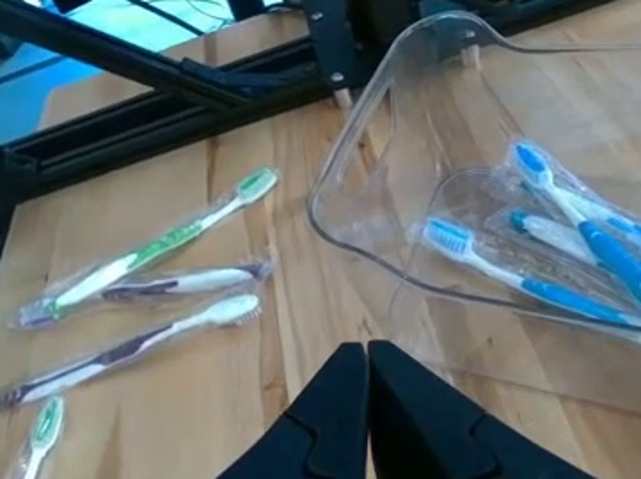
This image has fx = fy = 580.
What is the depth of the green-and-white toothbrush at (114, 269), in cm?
40.8
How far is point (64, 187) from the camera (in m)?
0.499
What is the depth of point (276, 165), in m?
0.436
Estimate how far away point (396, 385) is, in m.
0.083
